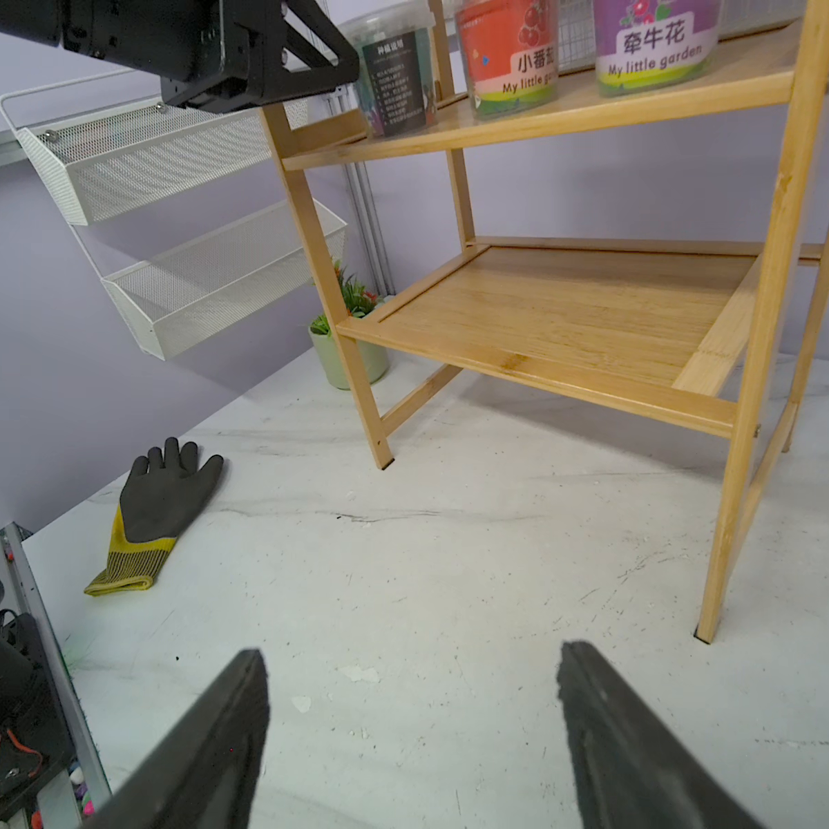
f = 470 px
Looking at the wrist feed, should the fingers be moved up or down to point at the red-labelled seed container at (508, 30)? up
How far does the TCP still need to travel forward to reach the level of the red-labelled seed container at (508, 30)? 0.251 m
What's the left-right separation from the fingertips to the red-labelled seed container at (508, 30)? right 0.051 m
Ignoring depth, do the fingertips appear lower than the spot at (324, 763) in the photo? no
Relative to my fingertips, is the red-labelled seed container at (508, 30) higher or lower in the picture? higher
